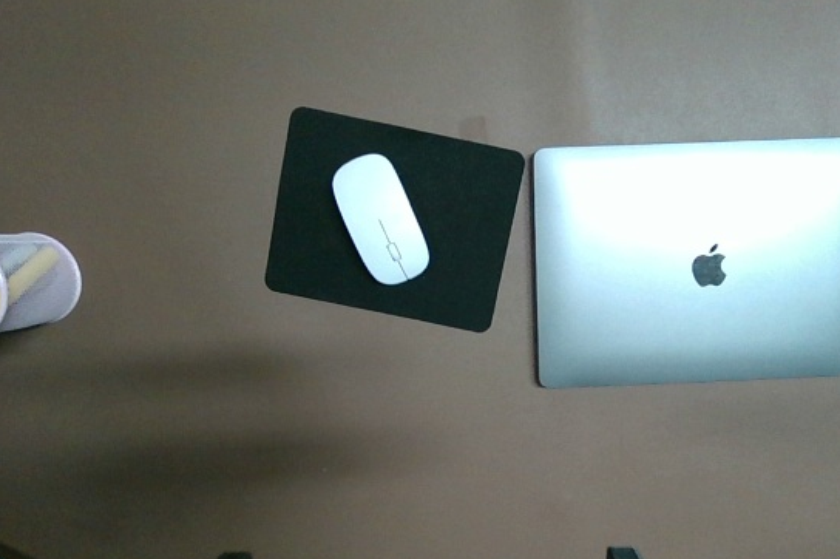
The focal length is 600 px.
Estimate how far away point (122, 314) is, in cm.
53.8
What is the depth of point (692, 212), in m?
0.520
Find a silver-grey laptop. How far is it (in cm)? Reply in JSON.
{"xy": [704, 261], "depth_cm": 52.7}
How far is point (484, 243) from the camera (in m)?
0.529
